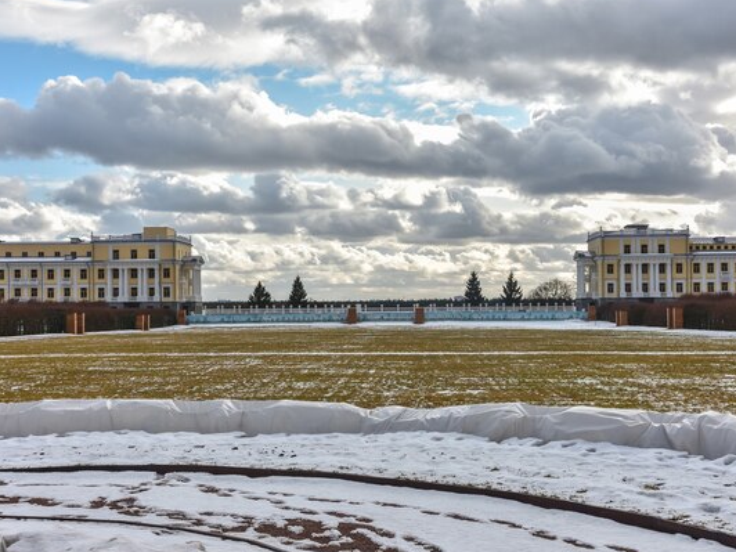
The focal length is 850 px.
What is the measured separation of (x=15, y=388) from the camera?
17996 mm

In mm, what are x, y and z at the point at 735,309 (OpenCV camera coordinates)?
(22540, 2040, 51823)

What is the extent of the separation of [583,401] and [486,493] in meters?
6.66

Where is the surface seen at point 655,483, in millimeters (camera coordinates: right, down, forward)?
(2833, 2048, 8355)

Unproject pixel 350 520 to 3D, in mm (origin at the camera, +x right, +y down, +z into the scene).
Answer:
(-144, 2050, 7144)

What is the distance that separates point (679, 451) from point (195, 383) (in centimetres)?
1144

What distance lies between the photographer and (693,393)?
15.4 metres

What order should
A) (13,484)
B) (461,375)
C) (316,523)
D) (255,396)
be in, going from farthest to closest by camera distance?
(461,375)
(255,396)
(13,484)
(316,523)

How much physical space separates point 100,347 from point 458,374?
2110 centimetres

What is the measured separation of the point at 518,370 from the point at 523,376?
80.4 inches

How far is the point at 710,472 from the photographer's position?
8769mm

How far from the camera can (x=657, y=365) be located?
22692mm

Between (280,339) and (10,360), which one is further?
(280,339)

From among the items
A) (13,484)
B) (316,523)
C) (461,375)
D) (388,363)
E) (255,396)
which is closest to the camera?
(316,523)

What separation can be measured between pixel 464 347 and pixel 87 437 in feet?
72.9

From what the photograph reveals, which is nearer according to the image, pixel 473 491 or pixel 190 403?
pixel 473 491

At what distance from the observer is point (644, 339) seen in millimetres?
40707

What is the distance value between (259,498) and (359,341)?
105ft

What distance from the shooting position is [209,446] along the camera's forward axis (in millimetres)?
10707

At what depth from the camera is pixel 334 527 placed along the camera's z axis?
6.93m

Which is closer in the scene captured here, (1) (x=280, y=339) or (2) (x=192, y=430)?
(2) (x=192, y=430)

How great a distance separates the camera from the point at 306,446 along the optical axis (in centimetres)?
1056

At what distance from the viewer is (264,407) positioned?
11734 millimetres
